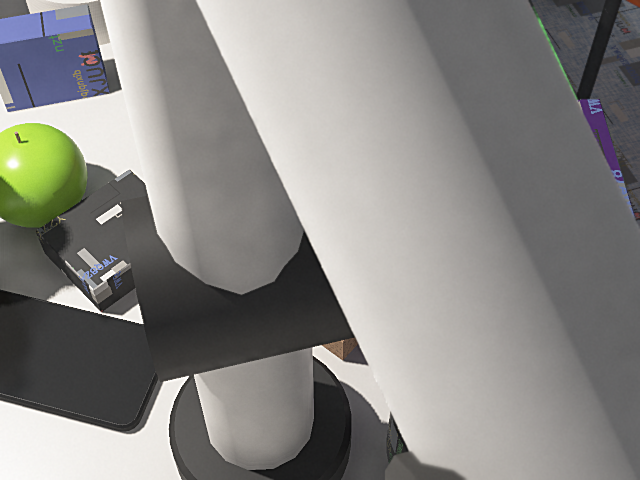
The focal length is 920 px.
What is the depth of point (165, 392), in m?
0.61
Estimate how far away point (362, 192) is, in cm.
17.9
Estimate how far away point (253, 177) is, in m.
0.34
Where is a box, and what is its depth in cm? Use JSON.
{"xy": [50, 58], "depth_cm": 73.5}
